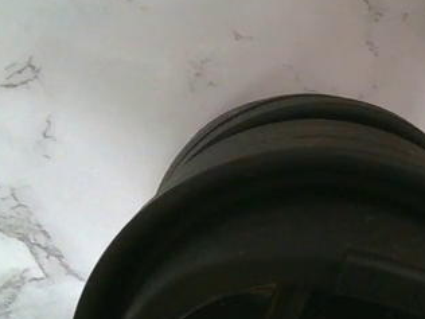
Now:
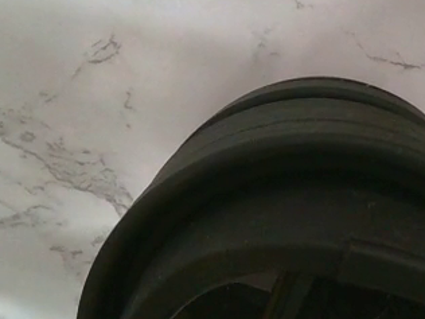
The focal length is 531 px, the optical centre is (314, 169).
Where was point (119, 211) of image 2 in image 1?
[33, 253]
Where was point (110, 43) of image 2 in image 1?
[28, 66]
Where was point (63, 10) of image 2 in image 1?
out of view
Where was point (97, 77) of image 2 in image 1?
[10, 103]
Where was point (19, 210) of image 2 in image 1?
out of view
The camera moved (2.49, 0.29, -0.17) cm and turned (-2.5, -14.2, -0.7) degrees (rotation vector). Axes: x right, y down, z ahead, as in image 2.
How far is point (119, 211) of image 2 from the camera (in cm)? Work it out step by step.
Same point in image 1: (33, 253)
Lens distortion: small
Without the rotation = (33, 253) rotated by (2.5, 14.2, 0.7) degrees = (185, 220)
Shift in x = 185 - 119 = 66 px
Pixels from centre = 185 - 314 = -129 px
Depth = (focal length * move right - pixels from centre * move ahead) / shift = (531 * 2.49 - (-129) * (-0.17)) / 66 = (1322.19 - 21.93) / 66 = 1300.26 / 66 = 19.7 cm
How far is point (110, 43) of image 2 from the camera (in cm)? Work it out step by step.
Same point in image 1: (28, 66)
Lens distortion: small
Without the rotation = (28, 66) rotated by (2.5, 14.2, 0.7) degrees = (180, 50)
Shift in x = 180 - 110 = 70 px
Pixels from centre = 180 - 314 = -134 px
Depth = (focal length * move right - pixels from centre * move ahead) / shift = (531 * 2.49 - (-134) * (-0.17)) / 70 = (1322.19 - 22.78) / 70 = 1299.41 / 70 = 18.6 cm
